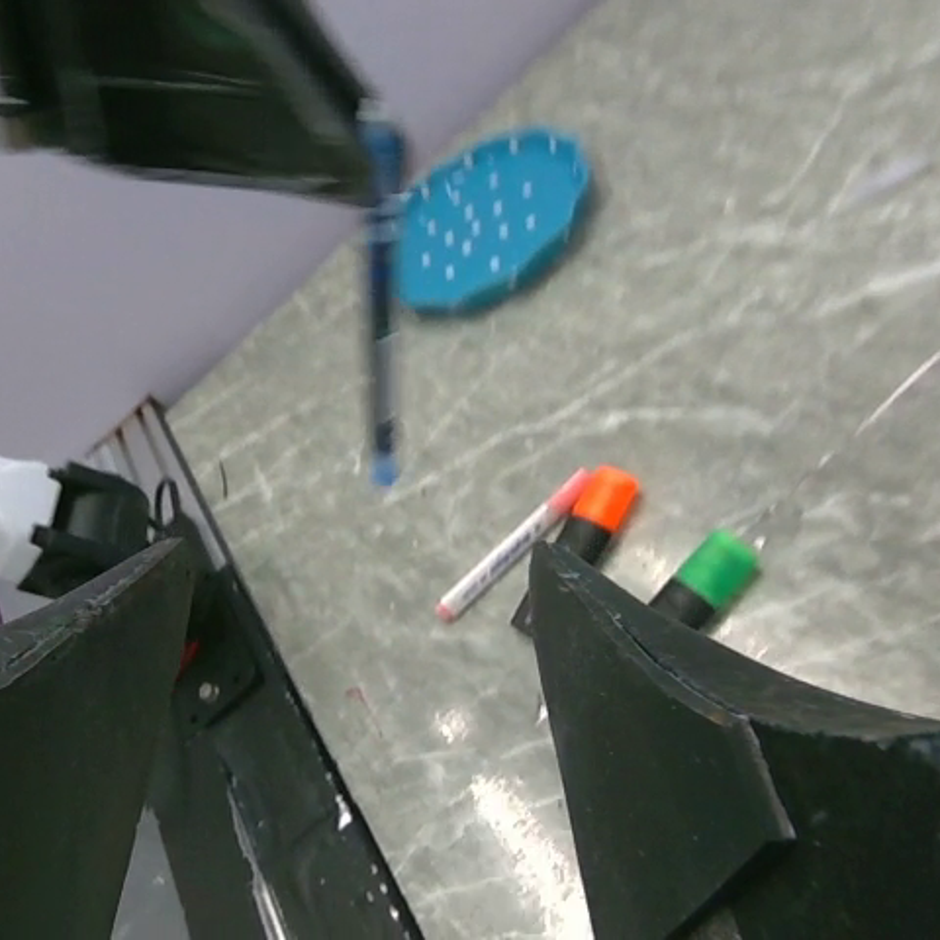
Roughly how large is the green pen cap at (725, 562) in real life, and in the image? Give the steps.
True size ≈ 3.4 cm
Endpoints: (698, 594), (743, 542)
Size in pixels = √((743 - 698)² + (594 - 542)²) = 69 px
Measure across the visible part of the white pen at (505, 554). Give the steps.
True size ≈ 12.2 cm
Endpoints: (439, 616), (590, 475)
Size in pixels = √((590 - 439)² + (616 - 475)²) = 207 px
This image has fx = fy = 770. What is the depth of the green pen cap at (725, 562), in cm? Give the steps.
Distance = focal length · true size / size in pixels = 770 · 3.4 / 69 = 37.9 cm
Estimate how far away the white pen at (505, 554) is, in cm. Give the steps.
Distance = focal length · true size / size in pixels = 770 · 12.2 / 207 = 45.4 cm
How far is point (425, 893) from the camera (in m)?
0.38
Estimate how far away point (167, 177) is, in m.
0.21
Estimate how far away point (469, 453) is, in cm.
52.6
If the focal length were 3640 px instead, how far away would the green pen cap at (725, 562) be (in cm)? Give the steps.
Distance = focal length · true size / size in pixels = 3640 · 3.4 / 69 = 179.4 cm
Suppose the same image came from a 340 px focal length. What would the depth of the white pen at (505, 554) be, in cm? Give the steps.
Distance = focal length · true size / size in pixels = 340 · 12.2 / 207 = 20.0 cm
